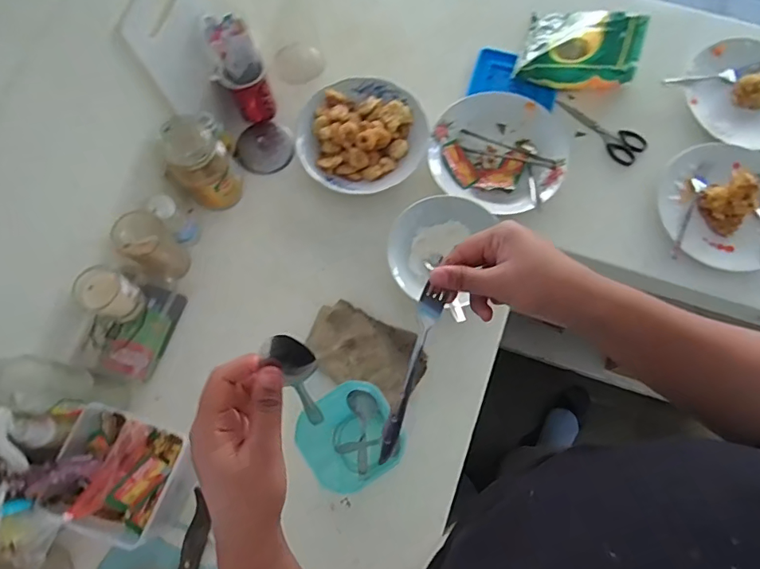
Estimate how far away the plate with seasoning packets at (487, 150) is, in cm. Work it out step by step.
Endpoints: (427, 153), (570, 153)
Actual span ~ 21.8 cm
Apparent span = 570 - 427 = 143 px
Focal length ~ 480 px
Distance from the camera = focal length * actual span / apparent span = 480 * 21.8 / 143 = 73.2 cm
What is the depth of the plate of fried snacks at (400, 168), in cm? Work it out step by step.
Endpoints: (296, 136), (428, 136)
Actual span ~ 20.3 cm
Apparent span = 428 - 296 = 132 px
Distance from the camera = focal length * actual span / apparent span = 480 * 20.3 / 132 = 73.8 cm
